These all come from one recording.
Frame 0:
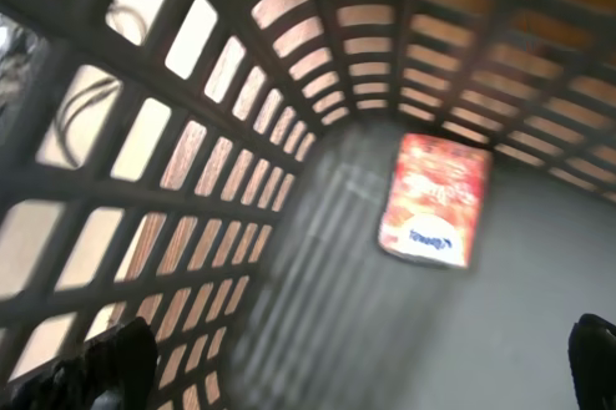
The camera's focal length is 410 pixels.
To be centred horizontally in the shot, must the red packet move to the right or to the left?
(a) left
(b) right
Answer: (a) left
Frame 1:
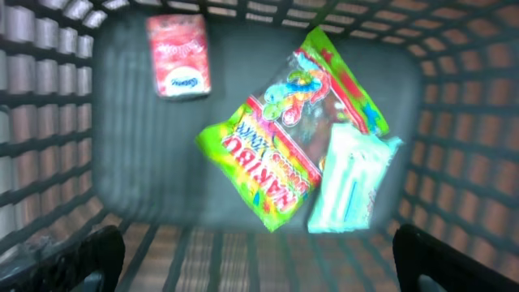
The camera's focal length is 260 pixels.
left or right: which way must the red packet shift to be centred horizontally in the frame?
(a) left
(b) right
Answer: (b) right
